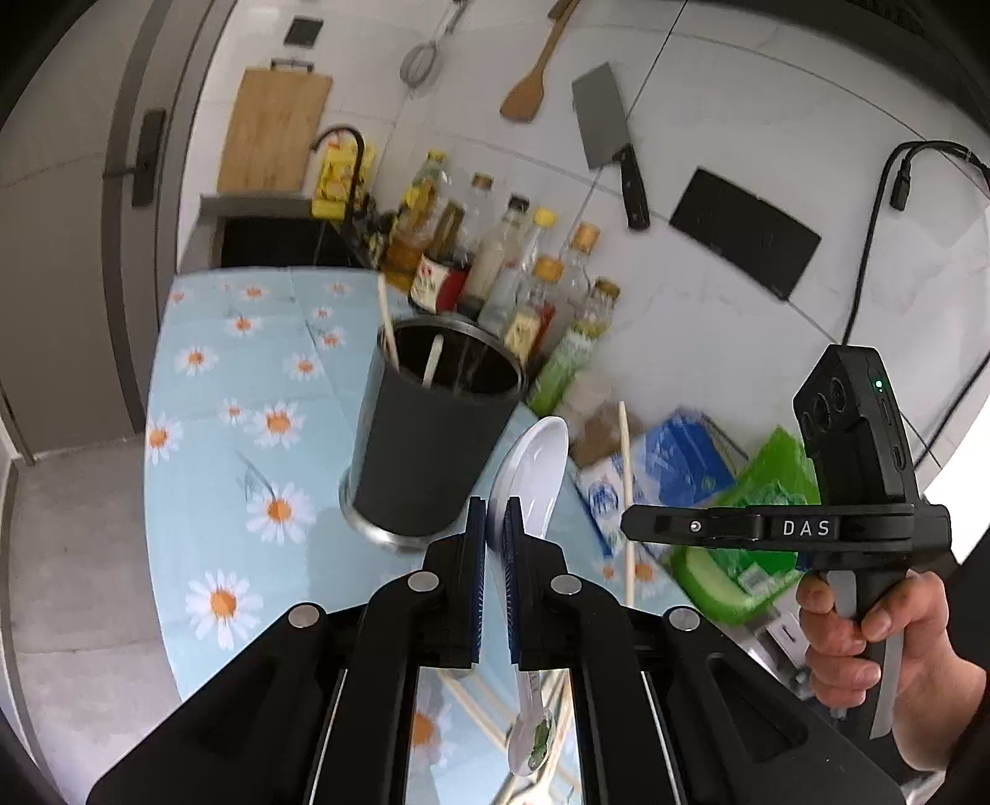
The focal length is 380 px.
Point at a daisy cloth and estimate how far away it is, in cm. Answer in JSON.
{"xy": [205, 397], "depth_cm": 32.5}
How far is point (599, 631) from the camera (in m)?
0.064
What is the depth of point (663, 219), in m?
0.401
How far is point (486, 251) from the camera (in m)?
0.552
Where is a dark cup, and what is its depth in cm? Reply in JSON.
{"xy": [427, 434], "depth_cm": 23.1}
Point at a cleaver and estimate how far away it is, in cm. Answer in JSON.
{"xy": [610, 140], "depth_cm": 41.4}
